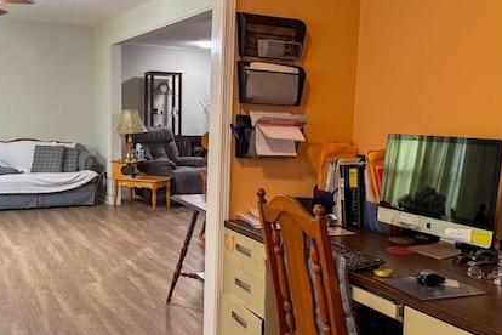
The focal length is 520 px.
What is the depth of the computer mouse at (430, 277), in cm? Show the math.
Endpoints: (415, 276), (445, 281)
Actual size ≈ 8.7 cm
Size in the image = √((445 − 415)² + (281 − 276)²) = 30 px
Distance = focal length × actual size ÷ size in the image = 520 × 8.7 ÷ 30 = 150.8 cm
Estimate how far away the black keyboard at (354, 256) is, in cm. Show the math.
Endpoints: (331, 244), (383, 263)
Actual size ≈ 18.2 cm
Size in the image = √((383 − 331)² + (263 − 244)²) = 55 px
Distance = focal length × actual size ÷ size in the image = 520 × 18.2 ÷ 55 = 172.1 cm
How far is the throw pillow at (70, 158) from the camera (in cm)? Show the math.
Endpoints: (71, 146), (70, 172)
Actual size ≈ 34.3 cm
Size in the image = √((71 − 70)² + (172 − 146)²) = 26 px
Distance = focal length × actual size ÷ size in the image = 520 × 34.3 ÷ 26 = 686.0 cm
